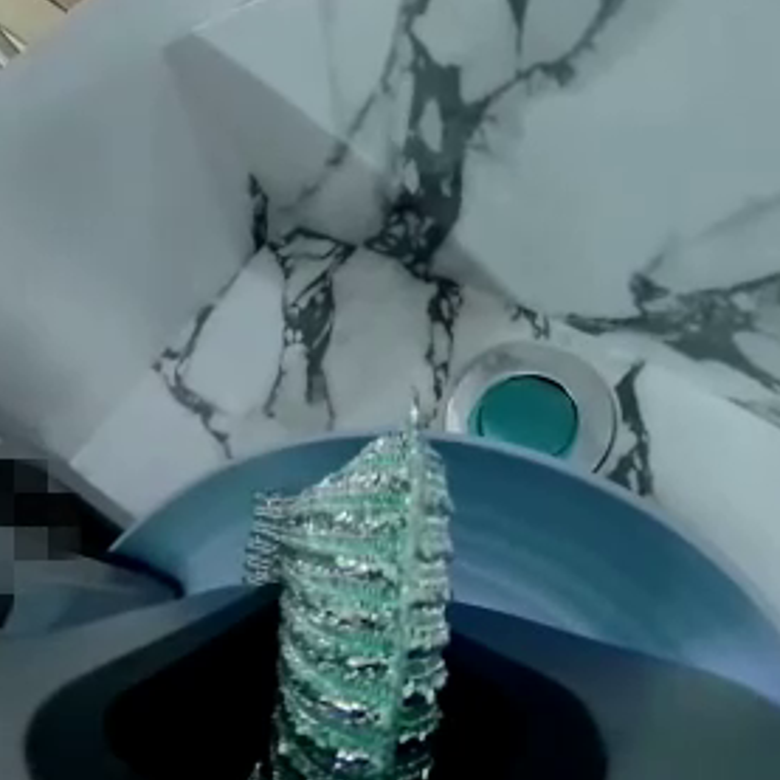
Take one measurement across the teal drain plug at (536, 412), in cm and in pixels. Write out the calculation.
Actual span ≈ 3.4 cm
Endpoints: (484, 398), (576, 424)
Span in the image = √((576 − 484)² + (424 − 398)²) = 96 px
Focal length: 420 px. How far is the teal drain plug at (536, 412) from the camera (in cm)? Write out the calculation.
Depth = focal length × actual span ÷ span in the image = 420 × 3.4 ÷ 96 = 14.9 cm
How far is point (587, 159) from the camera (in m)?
0.089
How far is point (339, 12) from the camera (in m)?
0.098
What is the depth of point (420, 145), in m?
0.127
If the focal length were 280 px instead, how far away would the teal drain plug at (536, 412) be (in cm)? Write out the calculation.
Depth = focal length × actual span ÷ span in the image = 280 × 3.4 ÷ 96 = 9.9 cm
